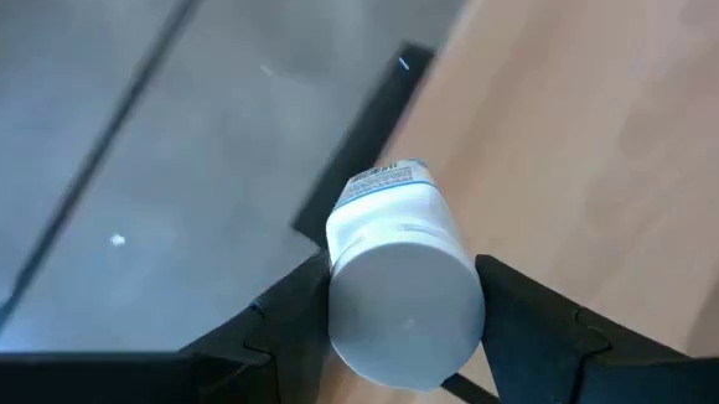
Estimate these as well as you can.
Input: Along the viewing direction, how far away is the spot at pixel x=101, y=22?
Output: Somewhere near 163 centimetres.
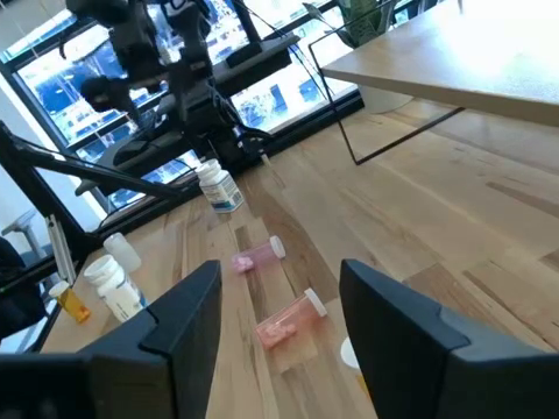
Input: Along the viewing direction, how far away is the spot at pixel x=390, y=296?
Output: Somewhere near 8 centimetres.
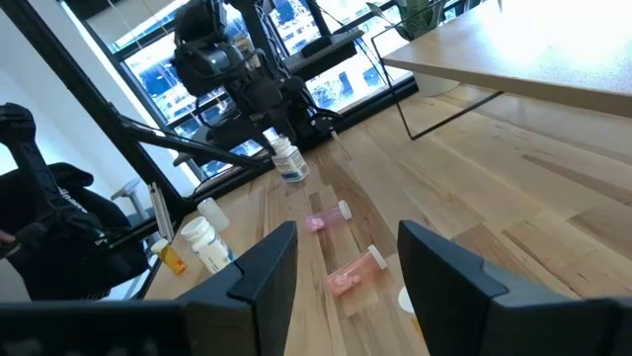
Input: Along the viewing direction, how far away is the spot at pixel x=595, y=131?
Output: Somewhere near 36 centimetres.
